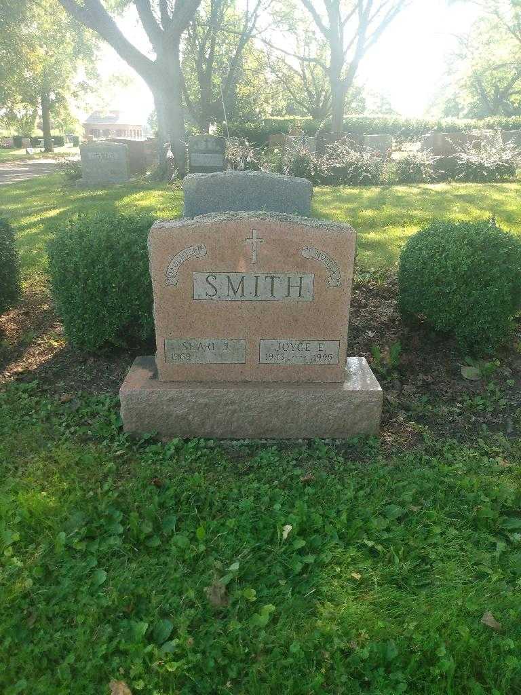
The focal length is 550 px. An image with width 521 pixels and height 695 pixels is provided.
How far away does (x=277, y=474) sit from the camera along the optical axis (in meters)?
3.46

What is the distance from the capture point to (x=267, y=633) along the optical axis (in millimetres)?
2357

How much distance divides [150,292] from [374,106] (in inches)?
3187

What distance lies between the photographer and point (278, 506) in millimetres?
3078

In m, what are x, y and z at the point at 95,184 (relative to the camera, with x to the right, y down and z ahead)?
(-4.66, -4.58, 15.48)

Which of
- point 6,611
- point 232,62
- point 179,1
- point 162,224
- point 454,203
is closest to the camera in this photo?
point 6,611

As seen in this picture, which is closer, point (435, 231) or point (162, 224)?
point (162, 224)

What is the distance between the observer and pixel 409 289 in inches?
203

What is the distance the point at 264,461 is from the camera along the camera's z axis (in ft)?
11.8

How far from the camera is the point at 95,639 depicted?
2.32 m

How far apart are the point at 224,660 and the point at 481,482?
6.20 feet

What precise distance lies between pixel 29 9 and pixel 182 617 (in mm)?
28207

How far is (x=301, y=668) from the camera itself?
2.22 meters

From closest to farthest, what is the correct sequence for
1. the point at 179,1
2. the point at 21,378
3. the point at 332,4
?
1. the point at 21,378
2. the point at 179,1
3. the point at 332,4

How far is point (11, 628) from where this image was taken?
235cm

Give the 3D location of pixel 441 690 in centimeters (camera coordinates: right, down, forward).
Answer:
(71, 134, 214)

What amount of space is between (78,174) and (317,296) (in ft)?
48.0

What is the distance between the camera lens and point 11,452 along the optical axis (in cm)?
363

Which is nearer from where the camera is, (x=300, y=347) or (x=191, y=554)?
(x=191, y=554)

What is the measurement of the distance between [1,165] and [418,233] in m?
26.8

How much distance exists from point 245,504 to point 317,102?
38113 millimetres

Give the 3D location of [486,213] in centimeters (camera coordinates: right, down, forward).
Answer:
(403, -239, 980)

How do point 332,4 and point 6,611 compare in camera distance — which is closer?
point 6,611
